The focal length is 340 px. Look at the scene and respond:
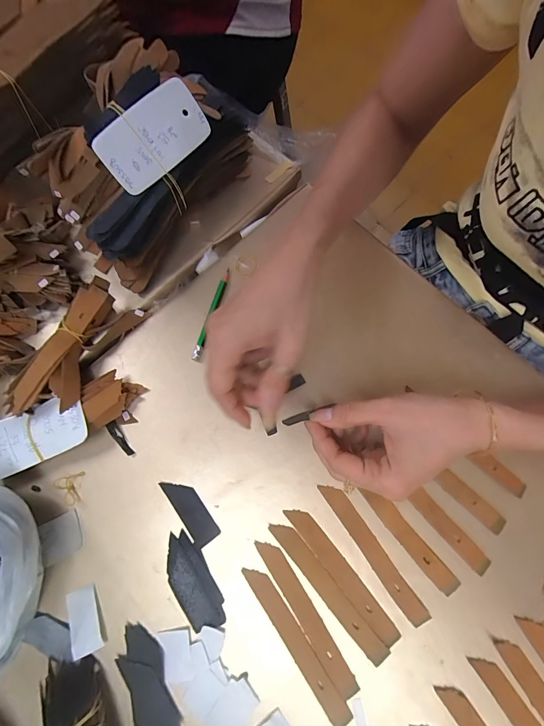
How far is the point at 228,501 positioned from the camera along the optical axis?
30.3cm

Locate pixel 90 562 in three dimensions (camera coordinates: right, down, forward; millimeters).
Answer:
(-157, 172, 294)

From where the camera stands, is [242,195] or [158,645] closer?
[158,645]

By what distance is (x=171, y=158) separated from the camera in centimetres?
32.0

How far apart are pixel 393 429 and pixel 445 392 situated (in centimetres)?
11.0

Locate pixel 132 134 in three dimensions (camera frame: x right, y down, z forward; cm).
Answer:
(-12.4, -20.2, 30.2)

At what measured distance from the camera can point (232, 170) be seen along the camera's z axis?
38.1cm

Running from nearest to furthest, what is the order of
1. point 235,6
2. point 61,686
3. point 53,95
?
point 61,686, point 53,95, point 235,6

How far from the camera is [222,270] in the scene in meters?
0.365

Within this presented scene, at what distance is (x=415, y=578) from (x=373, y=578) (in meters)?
0.034

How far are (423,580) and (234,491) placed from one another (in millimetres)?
172

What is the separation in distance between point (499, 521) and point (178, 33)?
2.595 ft

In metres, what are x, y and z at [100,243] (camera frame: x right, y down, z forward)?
(-0.155, -0.108, 0.307)

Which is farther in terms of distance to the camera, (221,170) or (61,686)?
(221,170)

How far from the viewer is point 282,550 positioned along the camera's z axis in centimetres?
28.9

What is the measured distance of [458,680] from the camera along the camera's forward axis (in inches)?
10.31

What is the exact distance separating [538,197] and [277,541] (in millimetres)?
314

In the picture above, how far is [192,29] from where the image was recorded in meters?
0.546

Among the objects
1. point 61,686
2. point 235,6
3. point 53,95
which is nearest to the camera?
point 61,686

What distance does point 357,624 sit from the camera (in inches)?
10.77

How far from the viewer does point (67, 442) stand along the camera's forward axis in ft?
0.975

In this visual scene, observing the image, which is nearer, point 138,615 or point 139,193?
point 138,615

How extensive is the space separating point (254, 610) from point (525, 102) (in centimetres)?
40.0
